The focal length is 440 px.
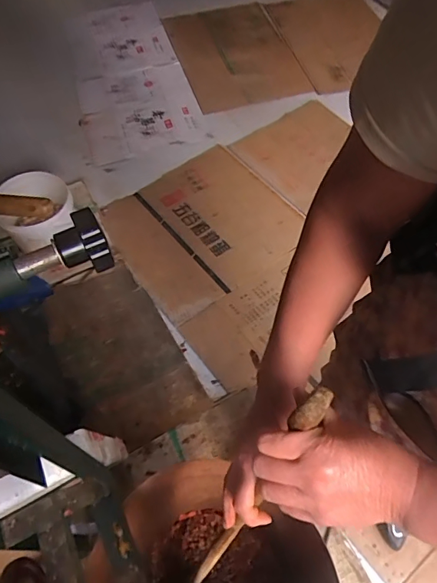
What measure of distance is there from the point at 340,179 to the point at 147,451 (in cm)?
99.5

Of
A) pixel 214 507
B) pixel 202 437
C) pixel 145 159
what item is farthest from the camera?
pixel 145 159

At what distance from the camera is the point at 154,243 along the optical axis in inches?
61.03

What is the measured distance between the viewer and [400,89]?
25.4cm

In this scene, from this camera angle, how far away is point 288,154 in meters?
1.79

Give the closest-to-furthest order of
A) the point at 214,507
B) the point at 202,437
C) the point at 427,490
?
1. the point at 427,490
2. the point at 214,507
3. the point at 202,437

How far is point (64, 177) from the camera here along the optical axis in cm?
169.6

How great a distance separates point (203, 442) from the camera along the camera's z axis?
1209 millimetres

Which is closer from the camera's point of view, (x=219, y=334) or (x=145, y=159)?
(x=219, y=334)

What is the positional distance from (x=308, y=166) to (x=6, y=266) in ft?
5.24

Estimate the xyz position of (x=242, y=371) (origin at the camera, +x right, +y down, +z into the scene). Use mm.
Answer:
(70, 237, 1303)

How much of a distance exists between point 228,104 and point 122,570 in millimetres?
1809

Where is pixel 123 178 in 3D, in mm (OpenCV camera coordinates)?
(-358, -426, 1700)

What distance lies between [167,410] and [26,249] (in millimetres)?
786

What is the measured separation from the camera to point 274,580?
866 mm

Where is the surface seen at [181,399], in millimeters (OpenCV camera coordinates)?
(-107, 311, 1262)

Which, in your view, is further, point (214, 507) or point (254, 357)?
point (254, 357)

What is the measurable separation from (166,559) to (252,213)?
3.630 ft

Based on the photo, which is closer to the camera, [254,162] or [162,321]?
[162,321]

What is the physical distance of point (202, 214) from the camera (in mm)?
1600

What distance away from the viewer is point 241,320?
4.532 feet

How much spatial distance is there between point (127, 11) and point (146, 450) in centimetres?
218.4

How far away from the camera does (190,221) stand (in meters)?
1.59
